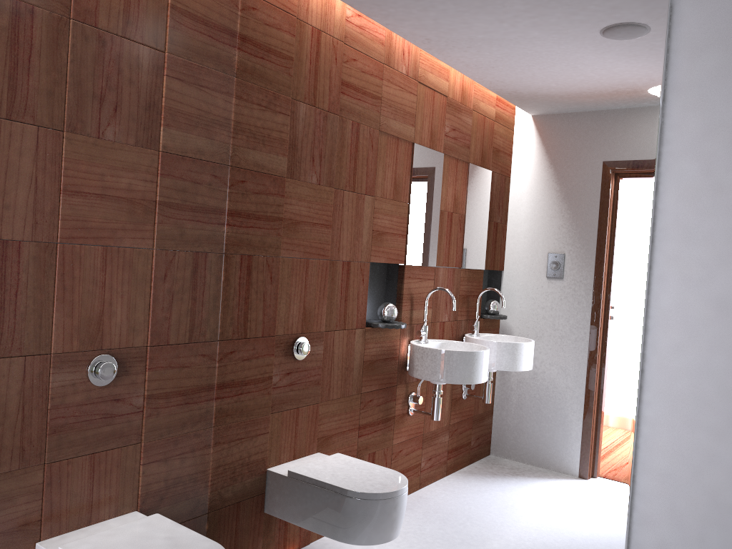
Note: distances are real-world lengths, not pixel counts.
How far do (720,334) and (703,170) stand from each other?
1.20 ft

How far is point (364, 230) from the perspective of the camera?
193 centimetres

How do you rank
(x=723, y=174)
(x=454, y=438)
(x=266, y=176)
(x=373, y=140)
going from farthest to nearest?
(x=266, y=176) > (x=373, y=140) > (x=454, y=438) > (x=723, y=174)

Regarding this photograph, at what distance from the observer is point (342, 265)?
6.50 feet

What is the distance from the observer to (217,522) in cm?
229

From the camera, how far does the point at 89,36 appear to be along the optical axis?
1.84 m

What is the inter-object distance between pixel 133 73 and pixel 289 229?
679 millimetres

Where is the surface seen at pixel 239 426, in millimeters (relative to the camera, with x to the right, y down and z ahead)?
(-447, 536, 2236)

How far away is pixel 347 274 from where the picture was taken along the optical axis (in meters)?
1.97

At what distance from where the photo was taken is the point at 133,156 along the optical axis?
1.98 metres

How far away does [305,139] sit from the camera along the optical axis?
208 centimetres

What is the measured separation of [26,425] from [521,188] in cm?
150

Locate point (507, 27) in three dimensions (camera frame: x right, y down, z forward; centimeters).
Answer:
(37, -65, 167)

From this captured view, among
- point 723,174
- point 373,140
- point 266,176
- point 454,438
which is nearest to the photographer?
point 723,174

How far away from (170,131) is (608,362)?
1504 mm

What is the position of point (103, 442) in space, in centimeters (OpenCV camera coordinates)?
(-81, 52, 196)

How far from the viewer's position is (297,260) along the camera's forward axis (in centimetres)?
209

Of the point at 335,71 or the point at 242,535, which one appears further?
the point at 242,535

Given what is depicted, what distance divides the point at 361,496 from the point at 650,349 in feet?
3.12

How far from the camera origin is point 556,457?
1573 millimetres

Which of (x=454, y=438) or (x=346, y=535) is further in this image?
(x=346, y=535)

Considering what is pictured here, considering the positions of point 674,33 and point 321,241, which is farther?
point 321,241

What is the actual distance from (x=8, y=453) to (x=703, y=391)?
178 centimetres
